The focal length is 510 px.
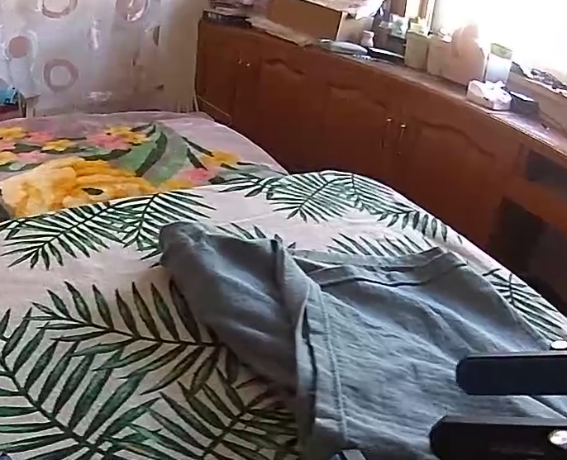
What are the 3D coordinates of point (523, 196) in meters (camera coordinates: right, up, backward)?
(0.624, 0.110, -1.224)

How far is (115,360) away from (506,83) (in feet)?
5.26

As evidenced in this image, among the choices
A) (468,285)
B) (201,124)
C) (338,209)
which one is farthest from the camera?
(201,124)

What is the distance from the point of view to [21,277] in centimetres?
27.0

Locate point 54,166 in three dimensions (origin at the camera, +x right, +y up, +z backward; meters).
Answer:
(-0.475, 0.150, -1.009)

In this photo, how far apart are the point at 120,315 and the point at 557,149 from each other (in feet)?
3.94

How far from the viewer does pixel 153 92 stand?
209.6cm

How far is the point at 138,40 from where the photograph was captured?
1.95 meters

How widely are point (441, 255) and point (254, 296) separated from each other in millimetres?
172

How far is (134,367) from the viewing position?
8.93 inches

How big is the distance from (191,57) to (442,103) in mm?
1215

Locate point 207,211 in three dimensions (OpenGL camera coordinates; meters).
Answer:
(-0.056, 0.014, -0.382)

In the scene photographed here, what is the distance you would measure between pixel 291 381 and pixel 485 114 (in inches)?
48.73

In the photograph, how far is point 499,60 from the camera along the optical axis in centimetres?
148.8

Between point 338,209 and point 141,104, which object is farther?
point 141,104

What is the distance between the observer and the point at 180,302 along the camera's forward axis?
0.913 ft

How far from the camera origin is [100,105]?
1.96 meters

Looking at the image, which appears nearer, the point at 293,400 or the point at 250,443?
the point at 250,443

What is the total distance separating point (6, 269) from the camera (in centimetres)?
27.3

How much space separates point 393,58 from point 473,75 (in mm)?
328

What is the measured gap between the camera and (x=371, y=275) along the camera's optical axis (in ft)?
1.11

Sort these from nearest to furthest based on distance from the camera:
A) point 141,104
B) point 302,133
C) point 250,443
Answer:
1. point 250,443
2. point 302,133
3. point 141,104
